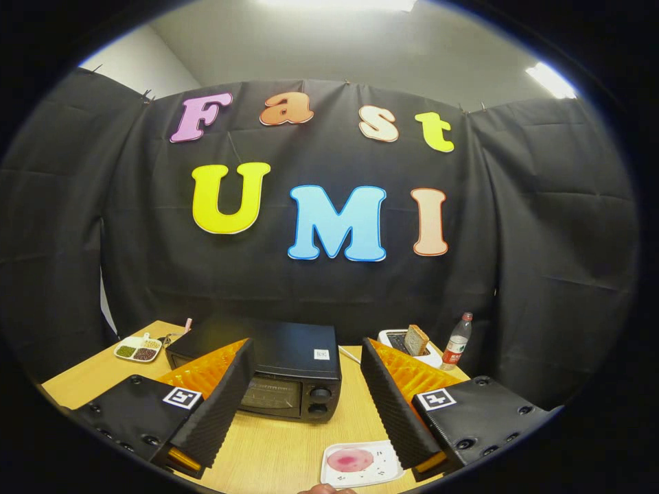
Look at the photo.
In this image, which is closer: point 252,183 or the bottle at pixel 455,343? the bottle at pixel 455,343
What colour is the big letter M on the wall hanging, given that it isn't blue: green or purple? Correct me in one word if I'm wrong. Blue
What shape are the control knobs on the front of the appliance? Round
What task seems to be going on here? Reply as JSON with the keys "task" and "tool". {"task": "preparing or cooking food", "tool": "two-fingered gripper"}
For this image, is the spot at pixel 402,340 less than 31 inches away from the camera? yes
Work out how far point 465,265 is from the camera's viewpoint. 33 inches
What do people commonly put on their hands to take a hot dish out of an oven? Oven mitts
